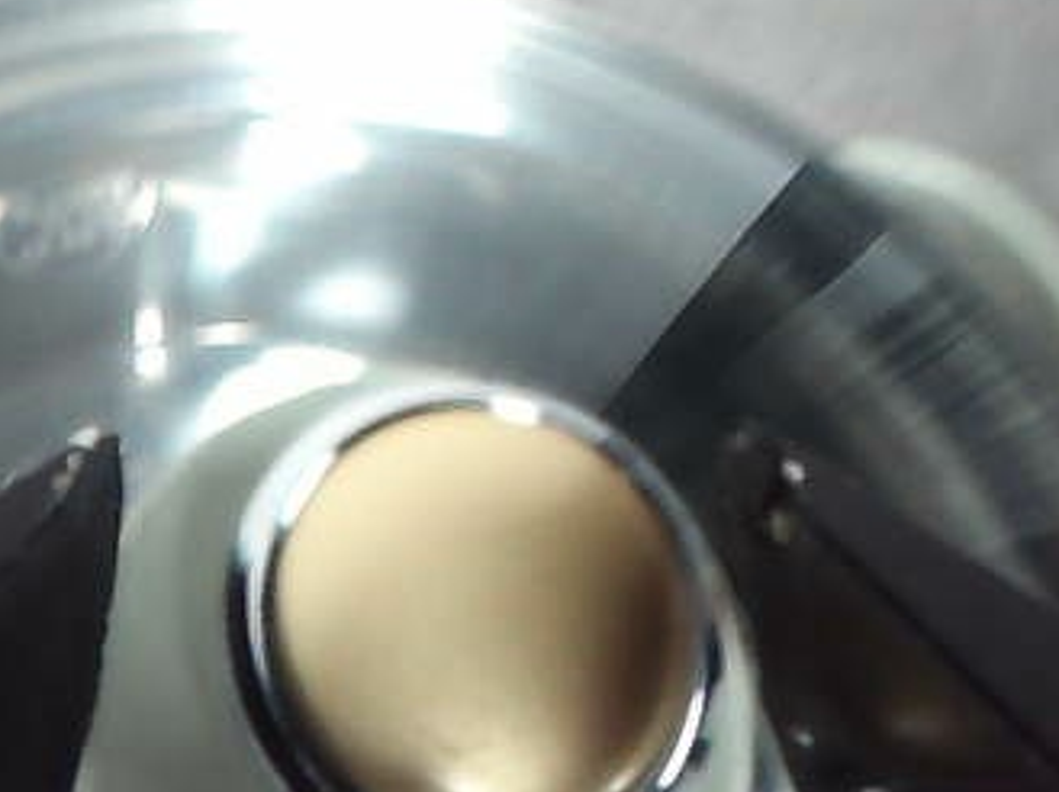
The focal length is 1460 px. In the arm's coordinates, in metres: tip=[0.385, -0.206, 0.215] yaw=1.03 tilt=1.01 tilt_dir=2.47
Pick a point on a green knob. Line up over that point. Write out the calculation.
Green knob: pixel (481, 619)
Going straight down, the gripper lands at: (413, 506)
Gap right in the picture ≈ 0.006 m
Gap up in the picture ≈ -0.010 m
Picture right, in the arm's axes = (cos(yaw), sin(yaw)) = (cos(1.03), sin(1.03)) = (0.515, 0.857)
Picture up, in the arm's axes = (-sin(yaw), cos(yaw)) = (-0.857, 0.515)
Move = gap right × picture right + gap up × picture up = 0.006 × (0.515, 0.857) + (-0.010) × (-0.857, 0.515) = (0.012, 0.000) m
Goal = tip + move = (0.385, -0.206) + (0.012, 0.000) = (0.397, -0.206) m
Distance to move = √(0.012² + 0.000²) = 0.012 m
Lined up already (within 0.02 m)? 0.012 < 0.02, so yes
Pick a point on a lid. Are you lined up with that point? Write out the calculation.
Lid: pixel (14, 249)
Going straight down, the gripper lands at: (413, 506)
Gap right in the picture ≈ -0.049 m
Gap up in the picture ≈ 0.068 m
Picture right, in the arm's axes = (cos(yaw), sin(yaw)) = (cos(1.03), sin(1.03)) = (0.515, 0.857)
Picture up, in the arm's axes = (-sin(yaw), cos(yaw)) = (-0.857, 0.515)
Move = gap right × picture right + gap up × picture up = -0.049 × (0.515, 0.857) + 0.068 × (-0.857, 0.515) = (-0.084, -0.007) m
Goal = tip + move = (0.385, -0.206) + (-0.084, -0.007) = (0.301, -0.213) m
Distance to move = √((-0.084)² + (-0.007)²) = 0.084 m
Lined up (within 0.02 m)? 0.084 ≥ 0.02, so no
